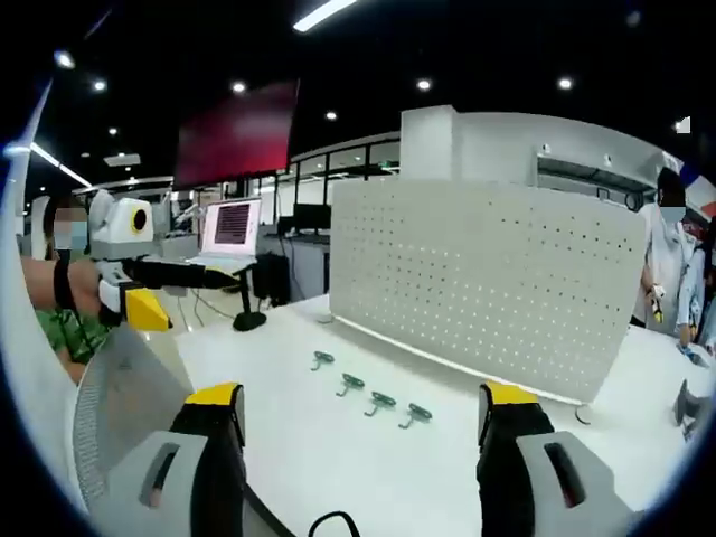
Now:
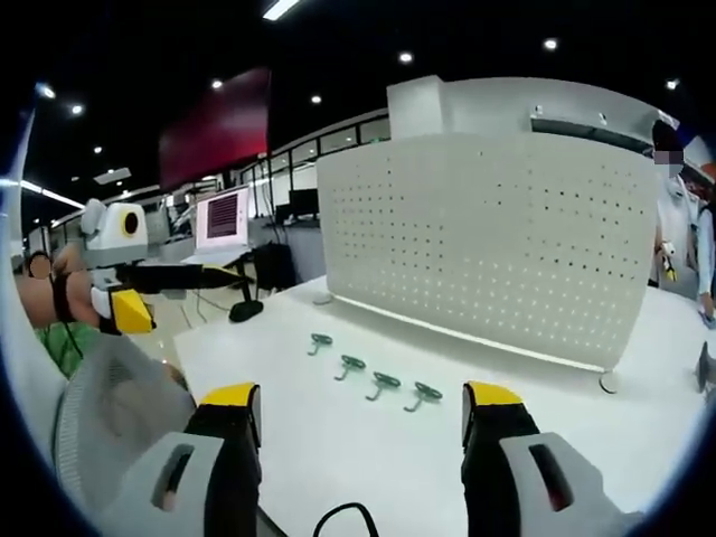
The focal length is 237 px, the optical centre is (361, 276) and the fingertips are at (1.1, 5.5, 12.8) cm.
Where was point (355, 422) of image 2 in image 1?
[351, 436]
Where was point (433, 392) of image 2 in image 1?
[424, 413]
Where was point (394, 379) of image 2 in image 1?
[390, 399]
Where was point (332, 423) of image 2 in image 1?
[332, 434]
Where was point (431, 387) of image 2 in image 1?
[423, 408]
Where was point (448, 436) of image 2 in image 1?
[437, 453]
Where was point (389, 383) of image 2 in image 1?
[386, 402]
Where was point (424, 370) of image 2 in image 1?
[418, 393]
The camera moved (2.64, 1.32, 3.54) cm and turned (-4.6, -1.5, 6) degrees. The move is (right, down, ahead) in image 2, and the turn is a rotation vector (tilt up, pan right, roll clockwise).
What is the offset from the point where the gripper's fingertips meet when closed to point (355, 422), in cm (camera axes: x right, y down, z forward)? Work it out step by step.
Same point in image 1: (351, 436)
Lens distortion: too large to triangulate
Estimated depth ≈ 26.0 cm
Right of the camera ≈ -0.8 cm
Down from the camera ≈ 18.5 cm
From the fingertips = (right, down, depth) - fingertips = (-0.8, 18.5, 26.0) - (1.1, 5.5, 12.8) = (-1.9, 13.0, 13.2) cm
Between the fingers? no
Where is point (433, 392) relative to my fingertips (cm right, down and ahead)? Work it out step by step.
Same point in image 1: (424, 413)
Lens distortion: too large to triangulate
Estimated depth ≈ 28.4 cm
Right of the camera ≈ 9.8 cm
Down from the camera ≈ 15.8 cm
From the fingertips = (right, down, depth) - fingertips = (9.8, 15.8, 28.4) - (1.1, 5.5, 12.8) = (8.7, 10.3, 15.6) cm
Between the fingers? no
